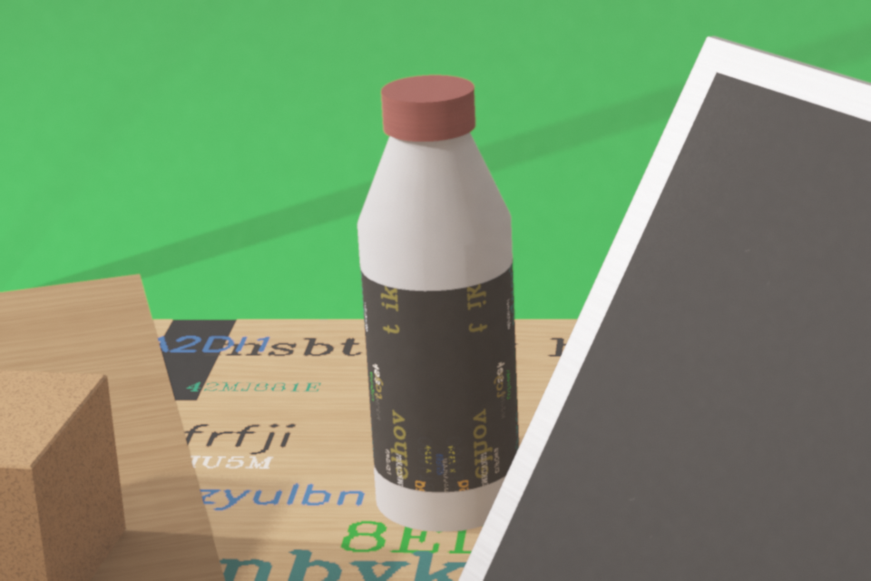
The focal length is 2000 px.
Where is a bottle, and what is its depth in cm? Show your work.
Position in the image: (437, 313)
Endpoints: (425, 75), (453, 530)
Apparent size = √((453 − 425)² + (530 − 75)²) = 456 px
True size ≈ 15.3 cm
Distance = focal length × true size / apparent size = 2000 × 15.3 / 456 = 67.1 cm
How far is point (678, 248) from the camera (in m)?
0.521
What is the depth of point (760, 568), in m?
0.470
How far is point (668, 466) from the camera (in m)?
0.501
